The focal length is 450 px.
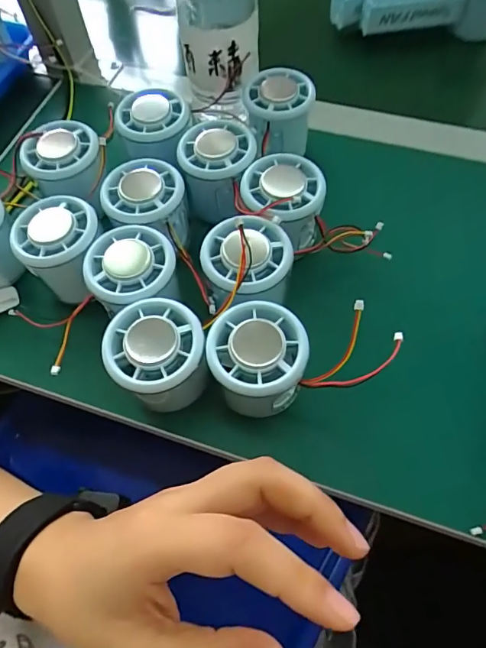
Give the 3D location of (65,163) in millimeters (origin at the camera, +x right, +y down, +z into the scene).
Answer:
(-127, -115, 318)

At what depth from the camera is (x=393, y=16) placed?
0.43 metres

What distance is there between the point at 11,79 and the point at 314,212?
1.161ft

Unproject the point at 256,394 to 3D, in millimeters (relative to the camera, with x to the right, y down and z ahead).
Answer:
(7, 38, 240)

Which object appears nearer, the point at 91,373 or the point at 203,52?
the point at 91,373

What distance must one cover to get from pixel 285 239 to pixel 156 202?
0.09m

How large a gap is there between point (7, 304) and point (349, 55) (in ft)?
1.37

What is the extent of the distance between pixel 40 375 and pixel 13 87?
1.031 feet

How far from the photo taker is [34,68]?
1.489ft

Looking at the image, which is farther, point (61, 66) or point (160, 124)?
point (61, 66)

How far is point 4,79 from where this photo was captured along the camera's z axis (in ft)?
1.44

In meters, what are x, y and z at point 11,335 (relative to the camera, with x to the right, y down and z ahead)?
(-0.169, 0.008, 0.326)

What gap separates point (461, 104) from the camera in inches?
19.44

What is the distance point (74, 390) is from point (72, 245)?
9.5 cm

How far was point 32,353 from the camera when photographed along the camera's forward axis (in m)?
0.32

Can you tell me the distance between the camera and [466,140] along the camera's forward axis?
1.353 feet

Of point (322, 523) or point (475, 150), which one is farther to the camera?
point (475, 150)

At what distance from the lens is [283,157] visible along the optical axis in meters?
0.31

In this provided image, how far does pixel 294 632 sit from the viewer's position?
327 millimetres

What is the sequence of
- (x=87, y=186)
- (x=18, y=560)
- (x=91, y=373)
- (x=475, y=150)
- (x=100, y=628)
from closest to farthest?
1. (x=100, y=628)
2. (x=18, y=560)
3. (x=91, y=373)
4. (x=87, y=186)
5. (x=475, y=150)

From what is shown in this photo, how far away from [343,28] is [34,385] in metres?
0.45

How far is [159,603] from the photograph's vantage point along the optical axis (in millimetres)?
180

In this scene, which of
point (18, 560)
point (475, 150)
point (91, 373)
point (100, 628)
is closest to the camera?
point (100, 628)
